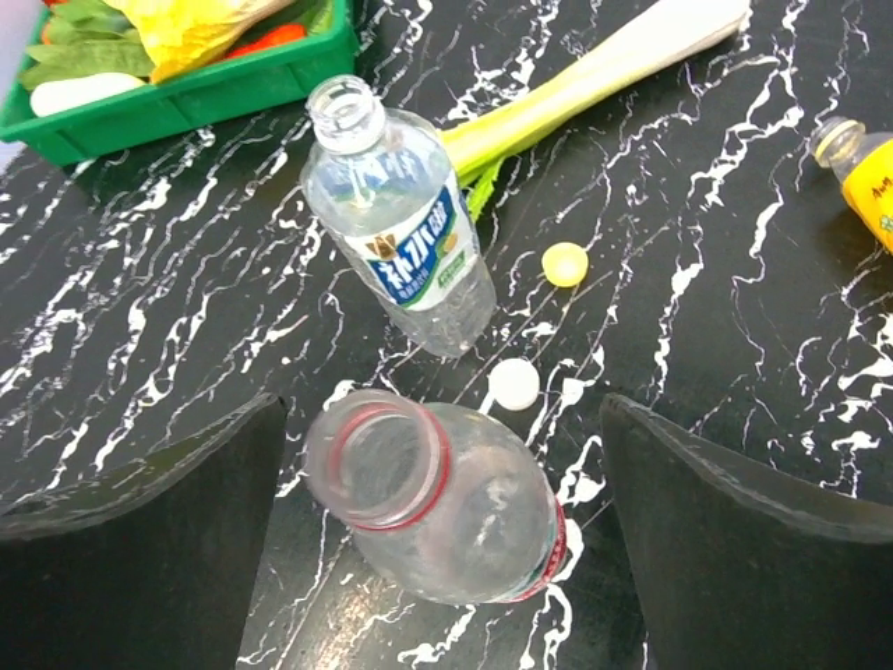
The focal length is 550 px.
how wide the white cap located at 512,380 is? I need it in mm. 32 mm
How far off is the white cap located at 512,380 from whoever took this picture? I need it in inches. 14 in
